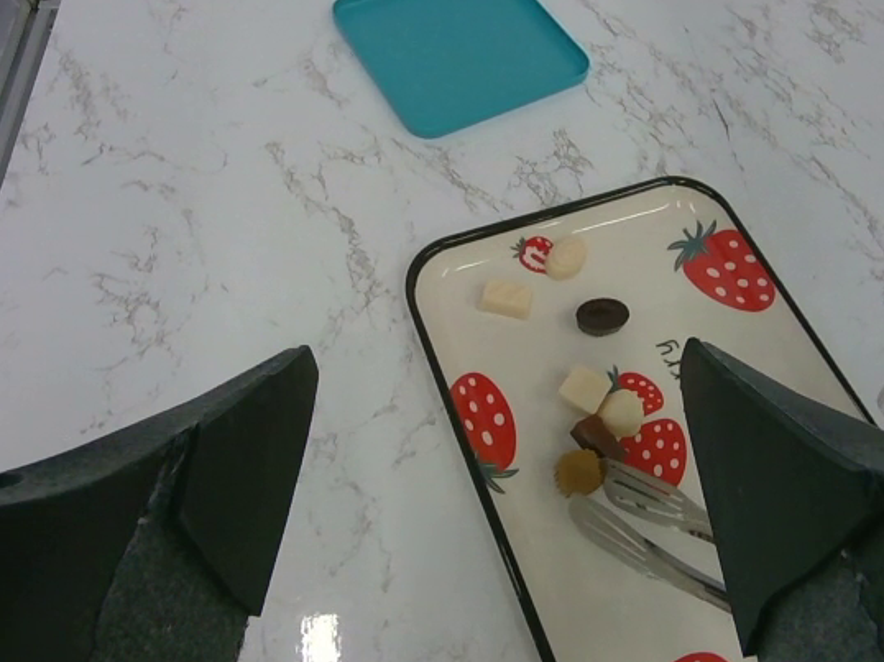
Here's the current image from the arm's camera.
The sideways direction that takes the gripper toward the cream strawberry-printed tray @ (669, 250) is right.
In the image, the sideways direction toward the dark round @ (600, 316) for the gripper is right.
